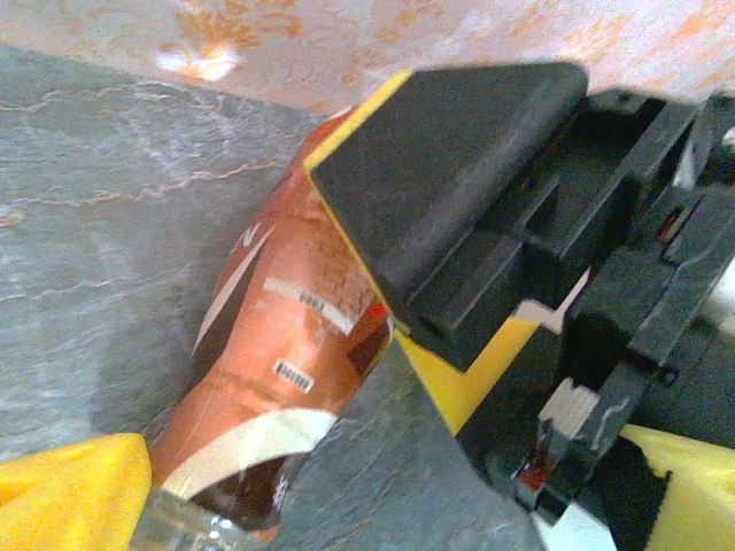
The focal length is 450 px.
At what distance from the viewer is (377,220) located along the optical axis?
0.259ft

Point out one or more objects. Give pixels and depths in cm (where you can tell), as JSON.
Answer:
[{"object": "crumpled brown-orange labelled plastic bottle", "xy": [275, 367]}, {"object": "wallpapered wall", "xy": [345, 35], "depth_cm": 19.6}]

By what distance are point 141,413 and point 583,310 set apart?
4.49 inches

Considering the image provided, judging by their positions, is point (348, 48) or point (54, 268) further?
point (348, 48)

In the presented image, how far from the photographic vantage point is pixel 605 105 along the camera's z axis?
85 mm

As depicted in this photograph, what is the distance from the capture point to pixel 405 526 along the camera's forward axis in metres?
0.170

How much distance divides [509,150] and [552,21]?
0.209 metres

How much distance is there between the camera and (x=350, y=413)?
6.80 inches

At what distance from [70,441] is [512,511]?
194mm

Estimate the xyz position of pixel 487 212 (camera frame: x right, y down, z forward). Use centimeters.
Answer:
(2.2, -1.1, 8.0)

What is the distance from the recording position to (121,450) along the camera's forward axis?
0.087m

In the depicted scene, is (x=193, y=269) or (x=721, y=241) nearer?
(x=721, y=241)

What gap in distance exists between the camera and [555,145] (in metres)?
0.087

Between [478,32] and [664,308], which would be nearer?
[664,308]

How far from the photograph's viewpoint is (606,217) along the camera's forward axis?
77 mm

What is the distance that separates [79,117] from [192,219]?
4.6 centimetres

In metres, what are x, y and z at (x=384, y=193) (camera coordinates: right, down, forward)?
(0.004, -0.015, 0.082)

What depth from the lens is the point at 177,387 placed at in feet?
0.436
